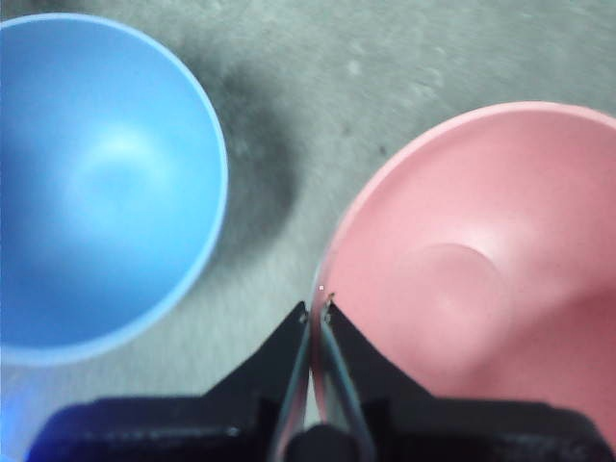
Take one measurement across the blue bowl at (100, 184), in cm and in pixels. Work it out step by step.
Actual span ≈ 13.7 cm
Opposite edges: (114, 22), (114, 346)
Apparent span = 346 - 22 = 324 px
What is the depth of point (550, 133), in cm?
14.0
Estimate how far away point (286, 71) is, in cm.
26.9
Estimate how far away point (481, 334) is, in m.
0.175
